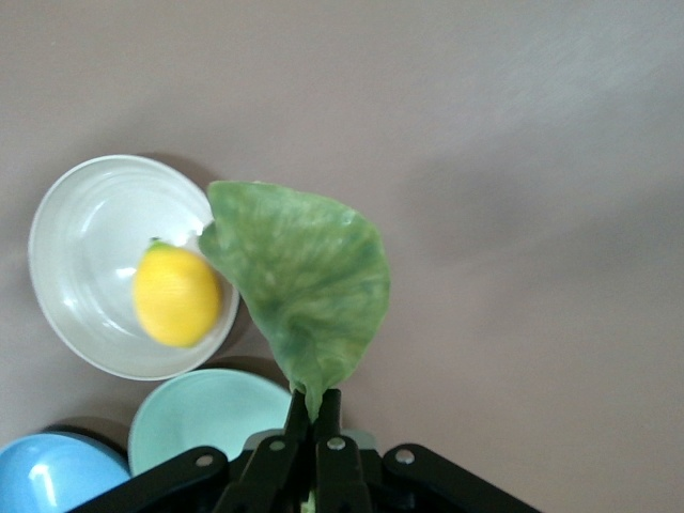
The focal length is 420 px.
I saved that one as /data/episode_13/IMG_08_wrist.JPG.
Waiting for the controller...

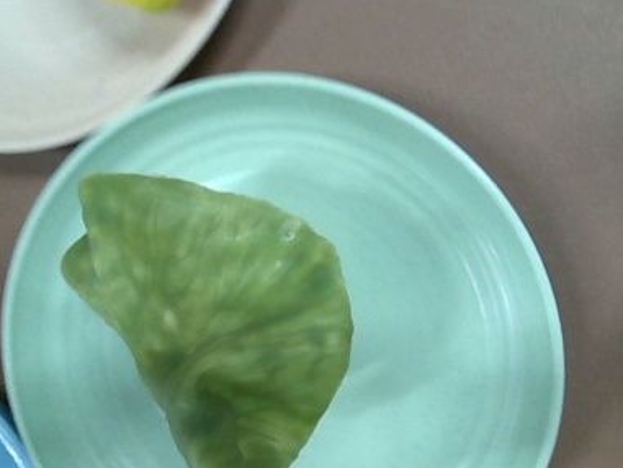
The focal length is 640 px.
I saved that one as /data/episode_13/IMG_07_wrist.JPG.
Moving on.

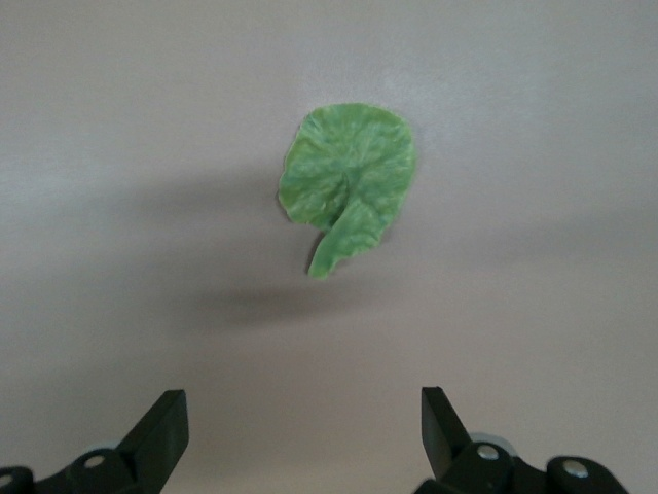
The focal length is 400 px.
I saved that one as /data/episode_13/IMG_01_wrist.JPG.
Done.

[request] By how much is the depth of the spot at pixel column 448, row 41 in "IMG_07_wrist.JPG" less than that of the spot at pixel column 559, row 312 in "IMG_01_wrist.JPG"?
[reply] 0.136 m
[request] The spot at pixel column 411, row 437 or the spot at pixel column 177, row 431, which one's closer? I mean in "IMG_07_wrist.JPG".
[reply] The spot at pixel column 177, row 431
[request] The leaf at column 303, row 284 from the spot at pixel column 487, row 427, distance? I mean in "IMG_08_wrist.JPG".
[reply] Roughly 0.268 m
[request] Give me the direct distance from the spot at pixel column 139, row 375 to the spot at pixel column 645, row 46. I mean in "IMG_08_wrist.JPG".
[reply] Roughly 0.472 m
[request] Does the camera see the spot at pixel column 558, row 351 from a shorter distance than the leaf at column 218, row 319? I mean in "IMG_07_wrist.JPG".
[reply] No
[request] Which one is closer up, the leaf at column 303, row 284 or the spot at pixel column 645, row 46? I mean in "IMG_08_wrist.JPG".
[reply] The leaf at column 303, row 284
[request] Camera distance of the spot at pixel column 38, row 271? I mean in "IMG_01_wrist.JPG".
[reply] Roughly 0.345 m
